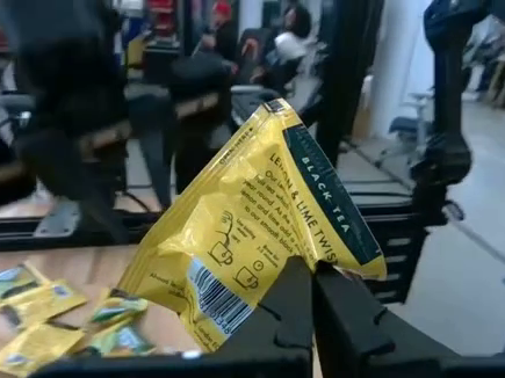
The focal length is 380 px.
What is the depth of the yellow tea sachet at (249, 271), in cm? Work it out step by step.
Physical span ≈ 6.4 cm
Edge pixels: (193, 335), (337, 175)
Span in the image = √((337 − 193)² + (335 − 175)²) = 215 px
Distance from the camera = focal length × physical span ÷ span in the image = 380 × 6.4 ÷ 215 = 11.3 cm
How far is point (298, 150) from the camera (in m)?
0.11
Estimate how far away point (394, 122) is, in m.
3.75
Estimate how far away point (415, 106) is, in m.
3.75
